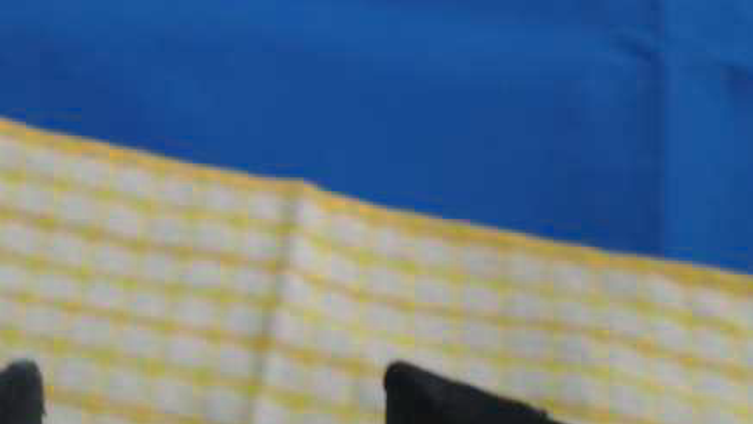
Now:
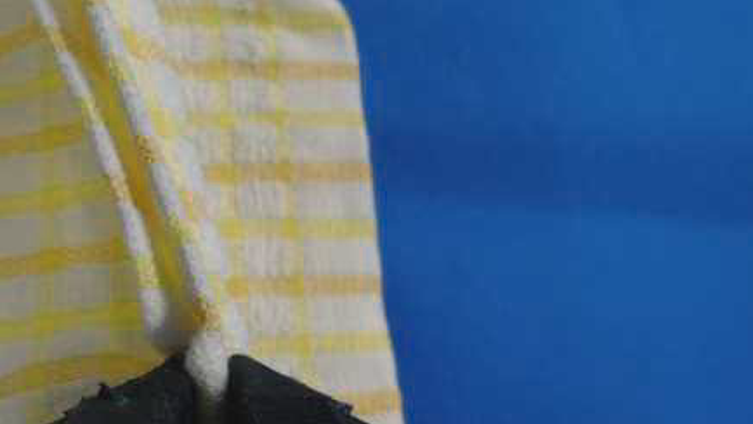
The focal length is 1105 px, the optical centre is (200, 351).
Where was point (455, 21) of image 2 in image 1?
out of view
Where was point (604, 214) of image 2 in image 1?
out of view
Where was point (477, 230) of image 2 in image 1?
out of view
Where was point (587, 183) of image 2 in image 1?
out of view
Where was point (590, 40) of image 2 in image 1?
out of view
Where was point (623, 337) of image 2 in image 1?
out of view
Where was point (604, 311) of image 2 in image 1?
out of view
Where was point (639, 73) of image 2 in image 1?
out of view
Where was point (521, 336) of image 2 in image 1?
out of view
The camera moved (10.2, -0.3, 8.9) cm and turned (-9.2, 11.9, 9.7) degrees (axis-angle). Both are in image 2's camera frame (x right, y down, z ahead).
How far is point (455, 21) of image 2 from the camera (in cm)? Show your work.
Same point in image 1: out of view, so can't triangulate
Estimated depth ≈ 26.3 cm
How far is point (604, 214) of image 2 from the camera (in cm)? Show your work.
Same point in image 1: out of view, so can't triangulate
Estimated depth ≈ 25.5 cm
